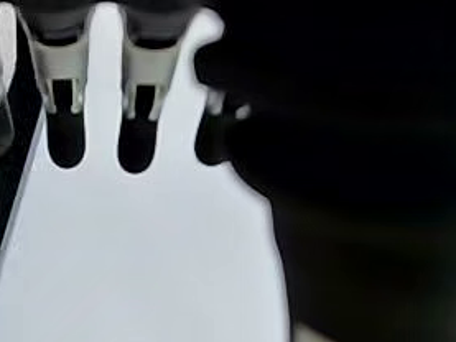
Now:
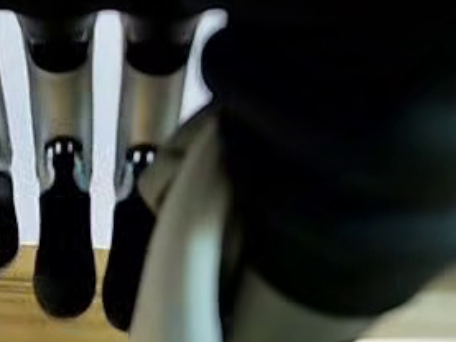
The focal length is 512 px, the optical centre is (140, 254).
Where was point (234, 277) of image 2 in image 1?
on the gripper
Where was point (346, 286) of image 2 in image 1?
on the gripper
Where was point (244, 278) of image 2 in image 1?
on the gripper
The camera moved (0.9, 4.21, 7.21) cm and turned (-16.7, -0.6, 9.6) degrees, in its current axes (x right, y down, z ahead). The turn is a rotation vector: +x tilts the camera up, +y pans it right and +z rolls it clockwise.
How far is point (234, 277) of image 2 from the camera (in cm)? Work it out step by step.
In image 1: it moves with the camera, so can't triangulate
Estimated depth ≈ 6.4 cm
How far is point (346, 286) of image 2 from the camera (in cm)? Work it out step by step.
In image 1: it moves with the camera, so can't triangulate
Estimated depth ≈ 6.1 cm
